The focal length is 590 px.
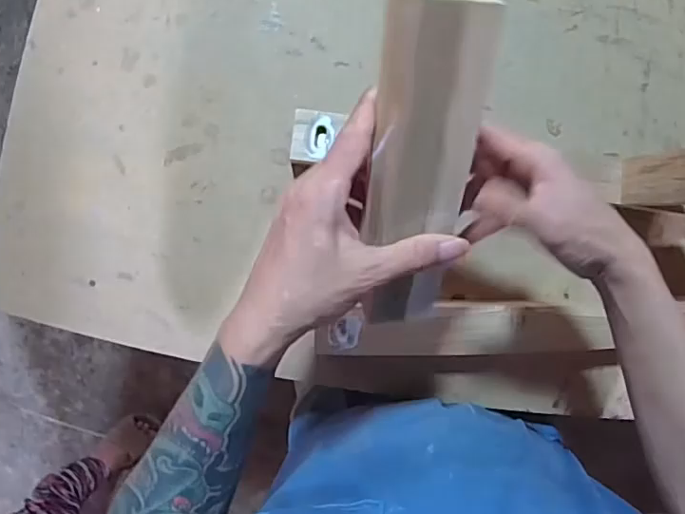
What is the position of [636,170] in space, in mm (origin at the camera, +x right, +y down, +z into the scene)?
(280, -76, 499)

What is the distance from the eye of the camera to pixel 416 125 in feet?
0.96

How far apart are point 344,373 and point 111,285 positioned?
0.25 m

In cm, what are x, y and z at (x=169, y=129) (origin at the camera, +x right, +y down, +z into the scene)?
(-16.9, -12.5, 54.6)

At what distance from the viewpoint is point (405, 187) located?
0.32 m

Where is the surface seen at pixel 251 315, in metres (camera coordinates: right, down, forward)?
(-0.052, 0.034, 0.329)

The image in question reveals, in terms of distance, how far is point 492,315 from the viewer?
0.53m

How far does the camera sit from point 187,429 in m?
0.34

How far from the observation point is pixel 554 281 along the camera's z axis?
57.8cm

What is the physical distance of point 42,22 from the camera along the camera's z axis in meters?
0.53

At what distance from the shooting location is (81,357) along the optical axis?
54.90 inches

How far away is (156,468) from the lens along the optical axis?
343 mm

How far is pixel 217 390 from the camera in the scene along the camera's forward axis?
1.092 feet
